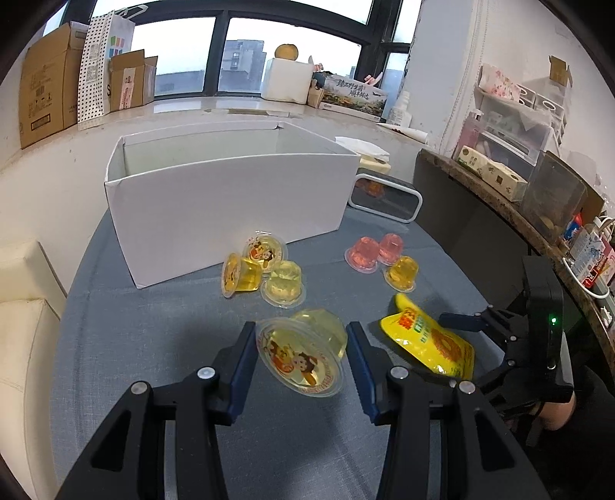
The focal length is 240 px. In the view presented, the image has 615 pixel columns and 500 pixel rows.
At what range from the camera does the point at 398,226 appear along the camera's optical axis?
40.5cm

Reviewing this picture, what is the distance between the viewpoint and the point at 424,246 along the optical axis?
0.373 metres

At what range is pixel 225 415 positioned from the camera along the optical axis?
6.4 cm

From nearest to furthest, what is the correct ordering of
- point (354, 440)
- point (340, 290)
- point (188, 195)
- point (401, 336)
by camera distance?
1. point (354, 440)
2. point (188, 195)
3. point (401, 336)
4. point (340, 290)

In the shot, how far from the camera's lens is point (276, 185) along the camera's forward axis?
8.95 inches

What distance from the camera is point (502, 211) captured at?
1.419 feet

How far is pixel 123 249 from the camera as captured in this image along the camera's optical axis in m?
0.166

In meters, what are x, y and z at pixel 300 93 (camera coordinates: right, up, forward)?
(-0.009, 0.656, 0.725)

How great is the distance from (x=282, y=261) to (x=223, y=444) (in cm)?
17.2

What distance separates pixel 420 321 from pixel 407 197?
253 millimetres

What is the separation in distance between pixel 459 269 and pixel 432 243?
71 millimetres

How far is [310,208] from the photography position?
0.282 meters

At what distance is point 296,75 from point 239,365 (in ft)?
3.089

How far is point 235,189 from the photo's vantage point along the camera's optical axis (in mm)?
202

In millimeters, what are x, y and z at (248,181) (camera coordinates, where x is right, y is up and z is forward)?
(-50, 79, 205)

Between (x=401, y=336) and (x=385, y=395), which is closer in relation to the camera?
(x=385, y=395)

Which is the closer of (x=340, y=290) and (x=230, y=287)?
(x=230, y=287)

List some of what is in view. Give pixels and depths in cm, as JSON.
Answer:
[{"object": "small plastic jelly cups", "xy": [265, 269], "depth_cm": 24.4}, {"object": "white cardboard box", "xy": [231, 192], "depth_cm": 20.2}]
